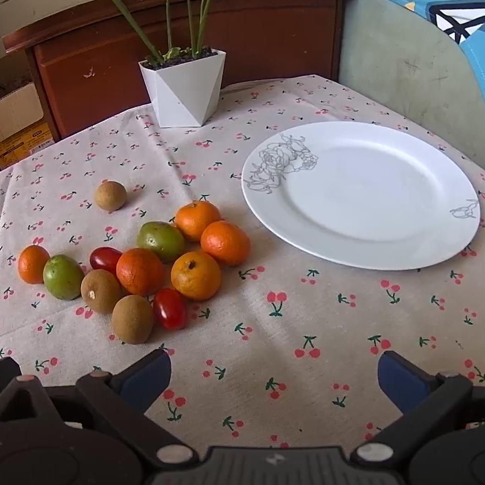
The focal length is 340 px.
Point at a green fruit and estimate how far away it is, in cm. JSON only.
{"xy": [61, 274], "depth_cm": 19.5}
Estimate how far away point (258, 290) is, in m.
0.219
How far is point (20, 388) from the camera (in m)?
0.069
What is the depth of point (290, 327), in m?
0.203
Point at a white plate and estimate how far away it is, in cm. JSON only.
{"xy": [356, 194], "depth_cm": 27.3}
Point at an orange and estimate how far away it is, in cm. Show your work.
Position in the image: (221, 240)
Opposite edges: (206, 228), (247, 257)
Size in pixels = √((247 - 206)² + (257 - 228)²) = 50 px
Actual size ≈ 3.3 cm
Distance = focal length × actual size / size in pixels = 340 × 3.3 / 50 = 22.4 cm
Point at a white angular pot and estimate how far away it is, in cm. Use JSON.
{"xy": [183, 91], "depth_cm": 33.0}
